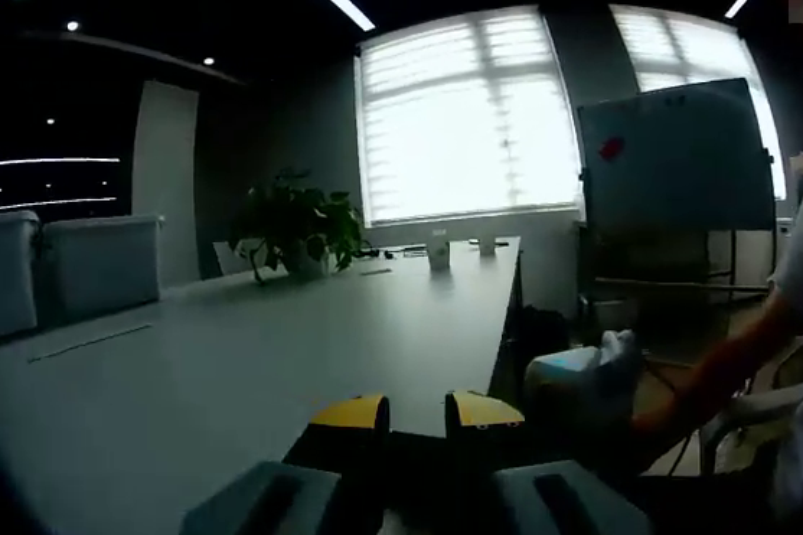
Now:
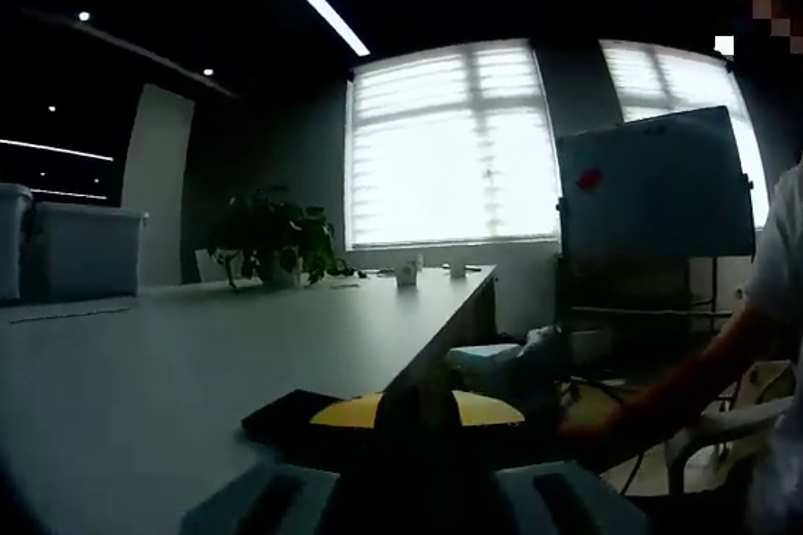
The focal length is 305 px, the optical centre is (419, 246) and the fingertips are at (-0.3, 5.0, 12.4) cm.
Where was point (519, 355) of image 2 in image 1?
[603, 362]
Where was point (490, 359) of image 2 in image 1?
[582, 373]
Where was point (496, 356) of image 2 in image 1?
[586, 369]
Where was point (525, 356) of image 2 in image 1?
[612, 364]
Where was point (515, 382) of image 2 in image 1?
[603, 388]
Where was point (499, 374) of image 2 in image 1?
[589, 383]
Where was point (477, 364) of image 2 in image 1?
[570, 377]
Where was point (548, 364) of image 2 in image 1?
[630, 369]
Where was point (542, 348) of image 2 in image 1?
[625, 355]
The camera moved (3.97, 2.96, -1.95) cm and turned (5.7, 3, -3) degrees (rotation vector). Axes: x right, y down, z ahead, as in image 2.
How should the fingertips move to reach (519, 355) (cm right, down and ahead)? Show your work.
In image 1: (603, 362)
Lens distortion: too large to triangulate
Depth by eye: about 17.0 cm
Right of the camera: about 6.1 cm
Down from the camera: about 6.6 cm
From the fingertips = (right, down, depth) - fingertips = (6.1, 6.6, 17.0) - (-0.3, 5.0, 12.4) = (6.4, 1.6, 4.6) cm
Would the fingertips close on that exact spot? no
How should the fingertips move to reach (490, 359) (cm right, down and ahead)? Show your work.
In image 1: (582, 373)
Lens distortion: too large to triangulate
Depth by eye: about 16.8 cm
Right of the camera: about 4.2 cm
Down from the camera: about 6.7 cm
From the fingertips = (right, down, depth) - fingertips = (4.2, 6.7, 16.8) - (-0.3, 5.0, 12.4) = (4.5, 1.7, 4.4) cm
Would the fingertips close on that exact spot? no
